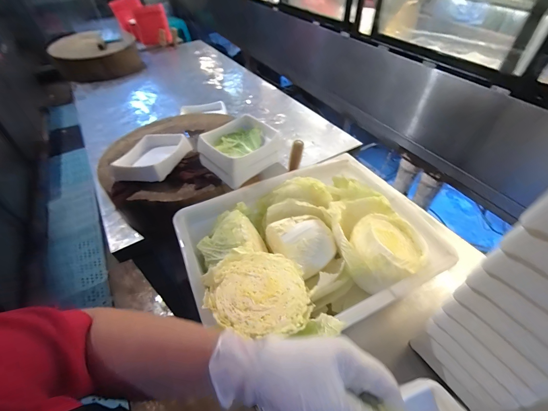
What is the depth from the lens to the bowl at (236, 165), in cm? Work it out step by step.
Edges: (207, 169), (270, 126)
Actual size across the line of sight: about 17.7 cm
Size in pixels = sqrt((270 - 207)^2 + (169 - 126)^2) = 76 px
Focal length: about 270 px
Depth = focal length * actual size / size in pixels = 270 * 17.7 / 76 = 62.9 cm
